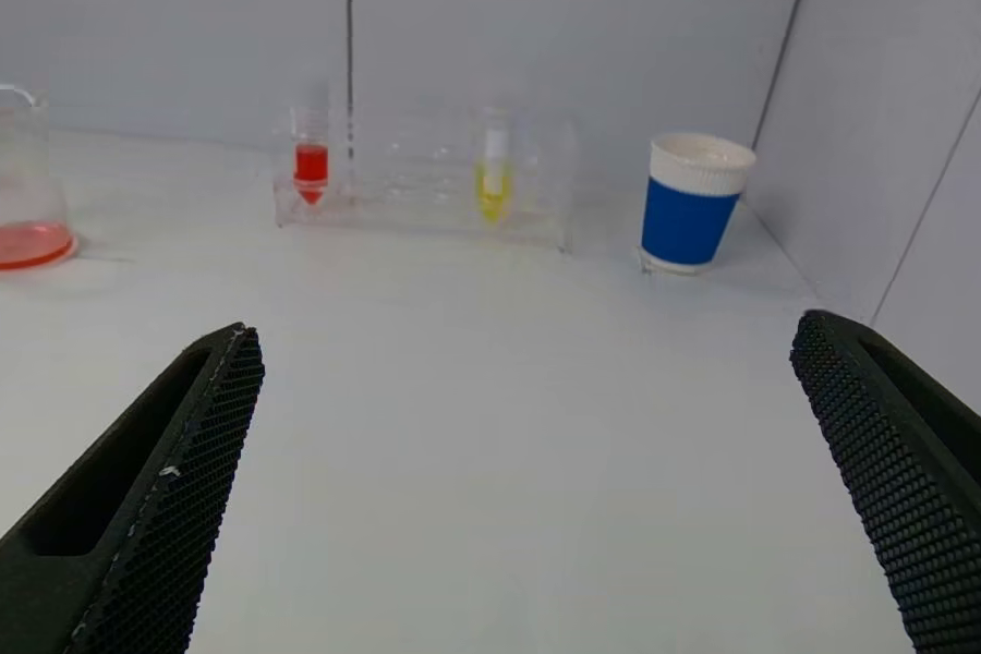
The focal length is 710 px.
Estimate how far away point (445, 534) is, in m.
0.32
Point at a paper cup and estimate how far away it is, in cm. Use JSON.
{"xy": [702, 165], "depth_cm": 50.3}
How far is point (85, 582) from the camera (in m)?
0.07
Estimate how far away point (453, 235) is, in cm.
57.8
